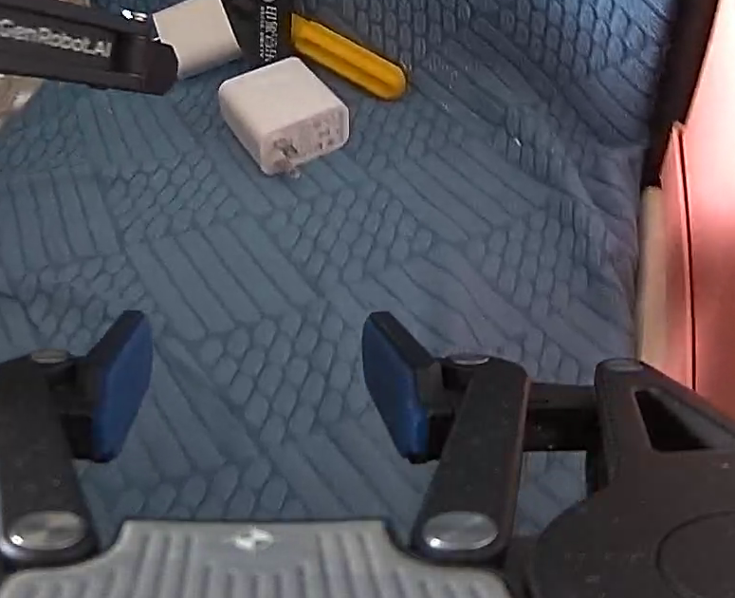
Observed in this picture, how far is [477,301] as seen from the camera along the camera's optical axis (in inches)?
12.84

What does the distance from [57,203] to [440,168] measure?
0.691 ft

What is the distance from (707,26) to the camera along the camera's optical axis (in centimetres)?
28.7

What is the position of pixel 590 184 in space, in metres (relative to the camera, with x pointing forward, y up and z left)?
(0.366, 0.057, -0.122)

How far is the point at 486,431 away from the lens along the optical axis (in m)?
0.082

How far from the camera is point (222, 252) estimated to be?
13.46 inches

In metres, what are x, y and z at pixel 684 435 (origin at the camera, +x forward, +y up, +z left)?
(0.084, -0.019, -0.041)

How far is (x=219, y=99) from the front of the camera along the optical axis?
403 millimetres

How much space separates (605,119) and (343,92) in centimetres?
15.0

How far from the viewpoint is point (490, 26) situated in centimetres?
34.1

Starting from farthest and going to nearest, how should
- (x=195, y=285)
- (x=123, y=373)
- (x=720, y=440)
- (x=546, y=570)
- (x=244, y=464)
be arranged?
(x=195, y=285) > (x=244, y=464) > (x=123, y=373) > (x=720, y=440) > (x=546, y=570)

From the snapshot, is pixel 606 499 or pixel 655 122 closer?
pixel 606 499

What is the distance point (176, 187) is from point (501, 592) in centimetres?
34.2

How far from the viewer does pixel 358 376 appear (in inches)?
11.86

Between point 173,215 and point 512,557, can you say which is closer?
point 512,557

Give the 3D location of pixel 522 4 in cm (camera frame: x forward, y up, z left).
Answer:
(32.5, 14.2, -8.1)

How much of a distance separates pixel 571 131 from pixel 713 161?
97 mm

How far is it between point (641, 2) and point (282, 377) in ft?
0.781

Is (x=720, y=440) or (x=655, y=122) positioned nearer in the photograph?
(x=720, y=440)

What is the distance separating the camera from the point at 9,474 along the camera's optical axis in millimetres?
65

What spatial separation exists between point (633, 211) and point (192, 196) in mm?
237

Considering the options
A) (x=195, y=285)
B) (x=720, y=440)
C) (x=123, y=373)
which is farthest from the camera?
(x=195, y=285)

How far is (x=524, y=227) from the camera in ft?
1.154
